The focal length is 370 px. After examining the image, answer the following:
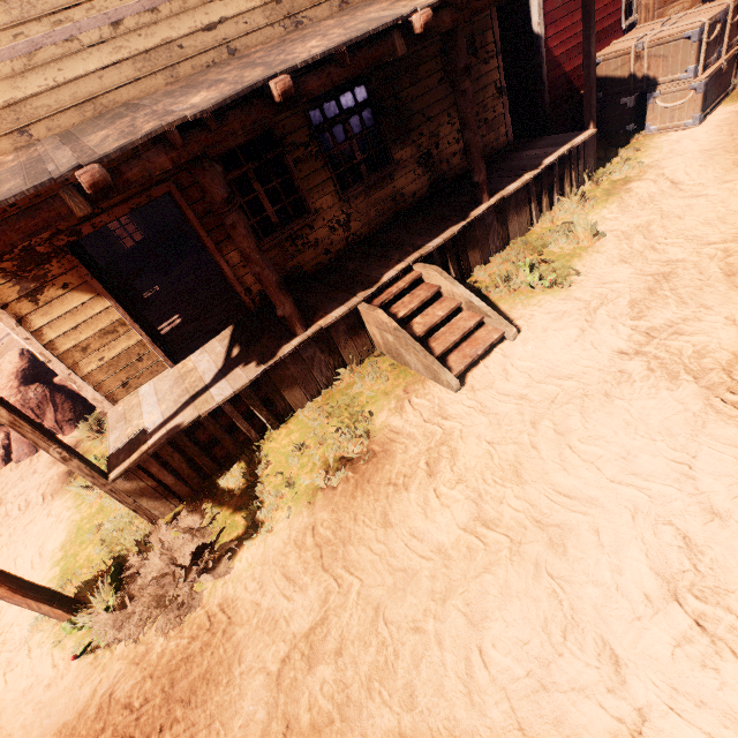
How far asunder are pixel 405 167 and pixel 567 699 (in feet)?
26.1

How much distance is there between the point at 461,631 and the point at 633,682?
3.58 feet

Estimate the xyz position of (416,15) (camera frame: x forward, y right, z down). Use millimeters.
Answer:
(4207, 546, -4030)

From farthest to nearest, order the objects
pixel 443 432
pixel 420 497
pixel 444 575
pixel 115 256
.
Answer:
pixel 115 256, pixel 443 432, pixel 420 497, pixel 444 575

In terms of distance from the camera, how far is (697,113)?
25.4 ft

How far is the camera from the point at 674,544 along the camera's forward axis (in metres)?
2.77

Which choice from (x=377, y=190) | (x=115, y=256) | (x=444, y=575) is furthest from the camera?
(x=115, y=256)

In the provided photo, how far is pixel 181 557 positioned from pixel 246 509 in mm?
827

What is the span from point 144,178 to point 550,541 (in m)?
4.96

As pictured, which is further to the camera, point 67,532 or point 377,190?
point 377,190

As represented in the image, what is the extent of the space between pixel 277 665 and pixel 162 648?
1.39m

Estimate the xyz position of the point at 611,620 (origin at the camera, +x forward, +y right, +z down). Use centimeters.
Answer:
(259, 170, 177)

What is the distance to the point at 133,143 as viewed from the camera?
3.27 meters

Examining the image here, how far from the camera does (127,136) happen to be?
11.0 feet

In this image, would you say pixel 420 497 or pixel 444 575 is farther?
pixel 420 497

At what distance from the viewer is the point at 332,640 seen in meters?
3.15

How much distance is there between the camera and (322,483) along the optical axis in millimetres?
4445

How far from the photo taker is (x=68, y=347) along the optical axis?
17.6 feet

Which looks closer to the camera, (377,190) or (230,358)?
(230,358)

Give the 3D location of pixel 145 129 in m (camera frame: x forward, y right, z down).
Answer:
(3.34, -2.02, -2.16)

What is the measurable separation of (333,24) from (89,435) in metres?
8.24

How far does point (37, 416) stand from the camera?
7918 millimetres

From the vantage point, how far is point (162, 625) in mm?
3547
